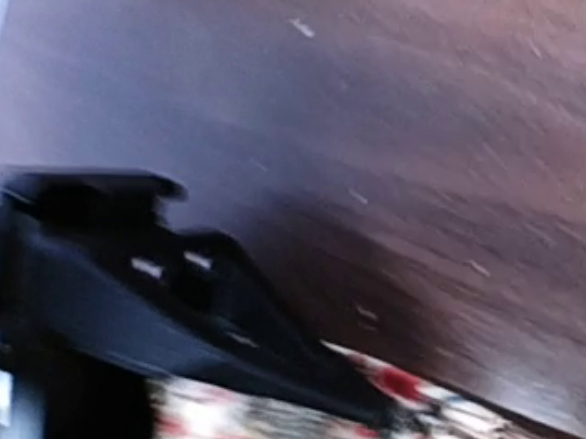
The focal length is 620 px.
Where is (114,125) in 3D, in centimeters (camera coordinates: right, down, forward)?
(-8.7, -4.5, 29.3)

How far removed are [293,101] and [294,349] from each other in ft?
0.276

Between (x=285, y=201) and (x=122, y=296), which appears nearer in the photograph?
(x=122, y=296)

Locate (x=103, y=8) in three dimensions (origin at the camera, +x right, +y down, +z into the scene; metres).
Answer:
(-0.108, -0.118, 0.327)

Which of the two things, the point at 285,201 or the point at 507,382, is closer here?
the point at 507,382

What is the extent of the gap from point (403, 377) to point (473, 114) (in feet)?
0.211

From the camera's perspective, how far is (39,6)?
17.43 inches

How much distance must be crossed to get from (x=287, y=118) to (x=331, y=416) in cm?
9.7

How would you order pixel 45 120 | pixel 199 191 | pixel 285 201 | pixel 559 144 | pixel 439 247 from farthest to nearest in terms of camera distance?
pixel 45 120, pixel 199 191, pixel 285 201, pixel 439 247, pixel 559 144

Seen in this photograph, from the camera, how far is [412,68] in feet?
0.507

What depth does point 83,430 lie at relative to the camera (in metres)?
0.140

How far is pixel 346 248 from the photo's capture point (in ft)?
0.548

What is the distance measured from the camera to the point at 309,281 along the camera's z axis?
0.177 metres

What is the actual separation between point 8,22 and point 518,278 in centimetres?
54.7

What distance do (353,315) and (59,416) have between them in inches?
3.12

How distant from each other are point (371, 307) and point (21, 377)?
0.294ft

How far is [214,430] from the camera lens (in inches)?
4.88

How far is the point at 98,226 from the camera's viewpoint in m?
0.156

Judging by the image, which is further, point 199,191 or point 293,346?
point 199,191

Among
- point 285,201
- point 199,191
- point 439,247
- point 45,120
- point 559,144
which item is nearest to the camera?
point 559,144

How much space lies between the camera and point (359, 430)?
0.132 meters

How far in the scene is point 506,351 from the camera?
127 mm

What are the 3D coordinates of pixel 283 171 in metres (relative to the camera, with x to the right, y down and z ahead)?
(-0.003, -0.015, 0.190)
